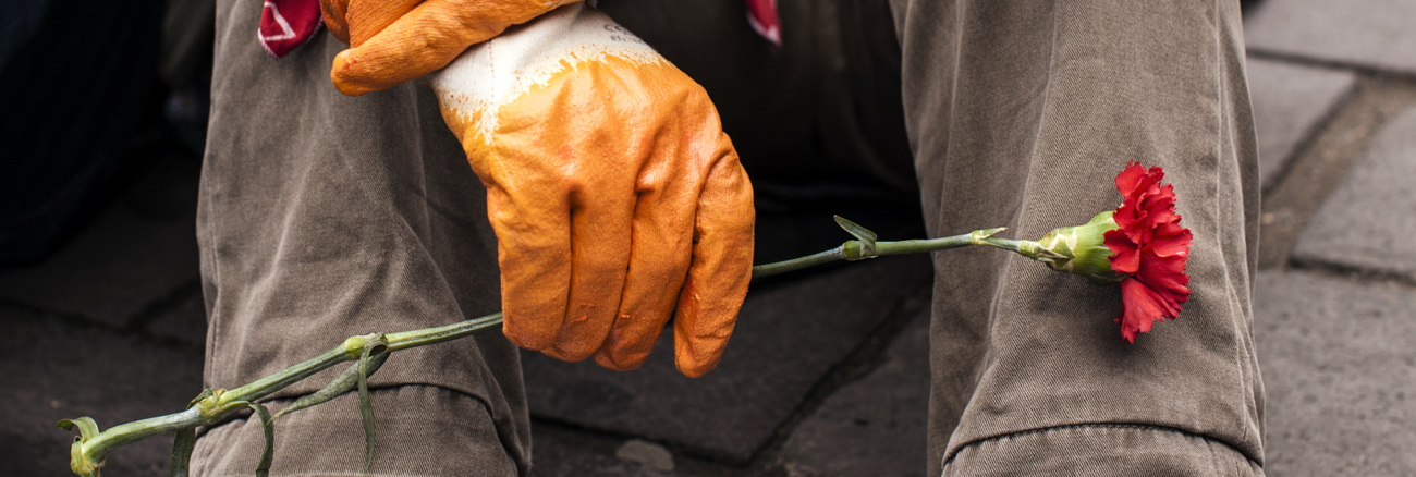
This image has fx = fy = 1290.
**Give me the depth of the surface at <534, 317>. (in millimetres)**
519 millimeters

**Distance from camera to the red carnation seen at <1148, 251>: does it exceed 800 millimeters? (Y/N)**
N

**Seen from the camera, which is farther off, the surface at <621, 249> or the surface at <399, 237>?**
the surface at <399, 237>

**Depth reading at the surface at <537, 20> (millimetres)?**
530 millimeters

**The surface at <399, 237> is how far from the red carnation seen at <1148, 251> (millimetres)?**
327 millimeters

